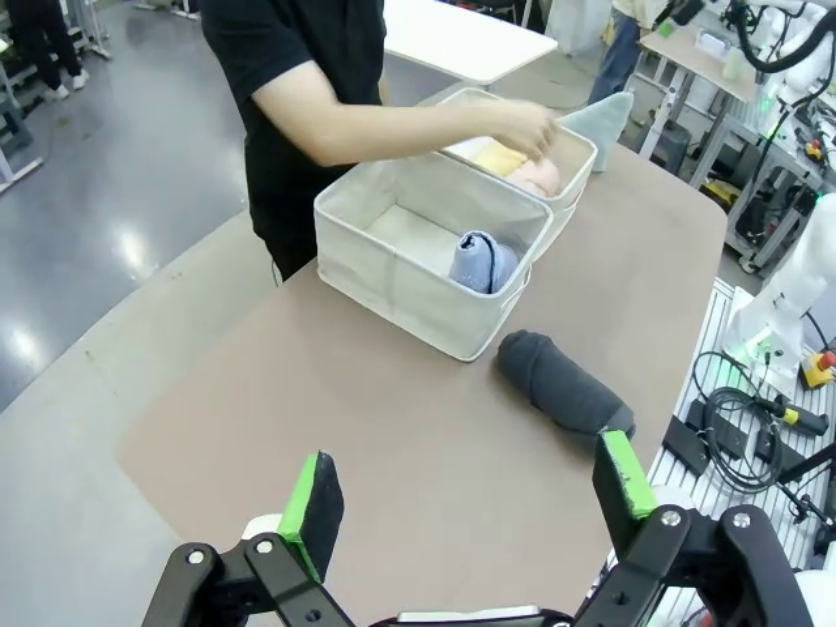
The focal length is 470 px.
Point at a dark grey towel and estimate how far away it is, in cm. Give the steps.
Position in the image: (581, 405)
Edge pixels: (546, 413), (582, 370)
Span in the image = sqrt((582 - 546)^2 + (413 - 370)^2) = 56 px
Physical span ≈ 7.2 cm
Distance = focal length * physical span / span in the image = 470 * 7.2 / 56 = 60.4 cm
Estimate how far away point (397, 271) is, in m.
0.590
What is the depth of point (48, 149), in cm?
220.7
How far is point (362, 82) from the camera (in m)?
0.695
